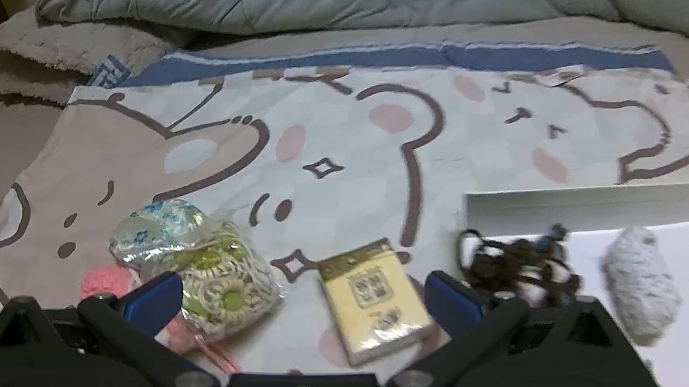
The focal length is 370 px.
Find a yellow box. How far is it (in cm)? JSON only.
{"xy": [372, 300], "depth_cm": 22.4}
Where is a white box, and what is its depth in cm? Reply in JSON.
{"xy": [575, 198], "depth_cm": 22.4}
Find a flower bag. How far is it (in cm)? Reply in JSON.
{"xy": [224, 285], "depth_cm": 22.0}
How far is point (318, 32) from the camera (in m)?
0.584
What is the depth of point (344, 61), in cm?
46.1
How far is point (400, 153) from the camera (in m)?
0.340
